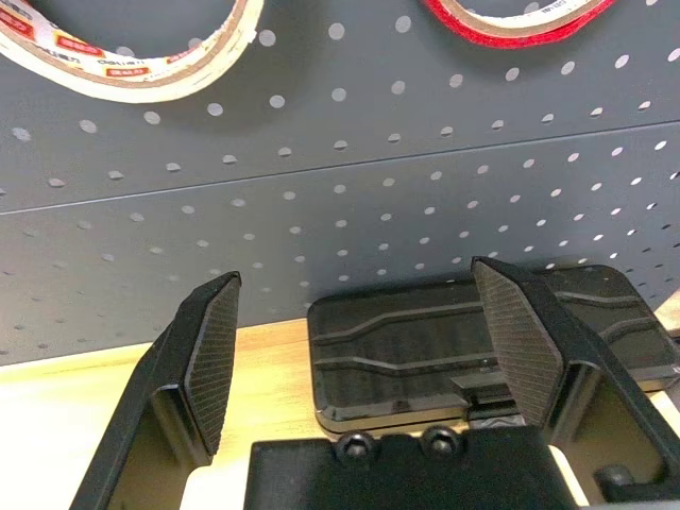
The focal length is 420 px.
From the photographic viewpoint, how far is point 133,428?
0.07 m

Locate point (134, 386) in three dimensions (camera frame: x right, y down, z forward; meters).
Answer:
(-0.036, 0.024, 0.075)

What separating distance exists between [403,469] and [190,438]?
44 mm

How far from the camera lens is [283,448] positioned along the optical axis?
2.48 inches

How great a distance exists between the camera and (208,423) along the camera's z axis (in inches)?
3.36

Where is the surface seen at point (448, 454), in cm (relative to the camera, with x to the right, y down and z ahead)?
(1.7, 2.9, 6.0)

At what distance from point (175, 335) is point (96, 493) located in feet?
0.11

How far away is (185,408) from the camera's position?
7.7cm

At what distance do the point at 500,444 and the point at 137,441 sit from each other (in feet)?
0.18

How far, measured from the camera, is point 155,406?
0.239 feet

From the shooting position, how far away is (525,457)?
0.199ft

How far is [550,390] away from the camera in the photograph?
81 mm

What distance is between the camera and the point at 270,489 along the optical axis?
5.9 centimetres
